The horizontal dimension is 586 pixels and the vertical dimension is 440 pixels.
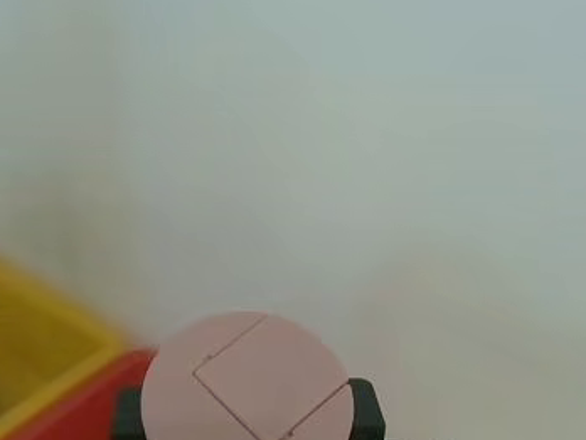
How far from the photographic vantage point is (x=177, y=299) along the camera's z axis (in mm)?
398

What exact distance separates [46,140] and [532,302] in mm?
293

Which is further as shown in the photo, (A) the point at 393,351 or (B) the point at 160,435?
(A) the point at 393,351

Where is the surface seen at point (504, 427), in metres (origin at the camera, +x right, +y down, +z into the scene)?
(0.097, 0.096, 0.311)

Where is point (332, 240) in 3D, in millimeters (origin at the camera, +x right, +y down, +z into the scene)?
(19, 10, 328)

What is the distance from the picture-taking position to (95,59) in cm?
36.3

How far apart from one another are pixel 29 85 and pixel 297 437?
0.324m

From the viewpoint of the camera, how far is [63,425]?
34.2cm

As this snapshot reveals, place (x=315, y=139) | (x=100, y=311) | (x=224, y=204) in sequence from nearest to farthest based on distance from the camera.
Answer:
(x=315, y=139) → (x=224, y=204) → (x=100, y=311)

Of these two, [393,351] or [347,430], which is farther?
[393,351]

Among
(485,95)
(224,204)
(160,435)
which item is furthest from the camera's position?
(224,204)

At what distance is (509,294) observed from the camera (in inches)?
11.37

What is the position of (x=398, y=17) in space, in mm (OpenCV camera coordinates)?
(41, -80, 276)

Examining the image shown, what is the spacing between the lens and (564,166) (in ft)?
0.857

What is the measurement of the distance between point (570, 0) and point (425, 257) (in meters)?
0.116

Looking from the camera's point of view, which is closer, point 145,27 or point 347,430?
point 347,430

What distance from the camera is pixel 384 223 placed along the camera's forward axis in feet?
1.017

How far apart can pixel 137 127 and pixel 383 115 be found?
0.144 meters

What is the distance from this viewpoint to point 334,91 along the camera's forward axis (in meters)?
0.301

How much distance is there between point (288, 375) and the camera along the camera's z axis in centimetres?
15.6

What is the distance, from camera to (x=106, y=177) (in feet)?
1.283

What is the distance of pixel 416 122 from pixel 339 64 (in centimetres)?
4.2

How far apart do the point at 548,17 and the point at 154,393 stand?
7.57 inches
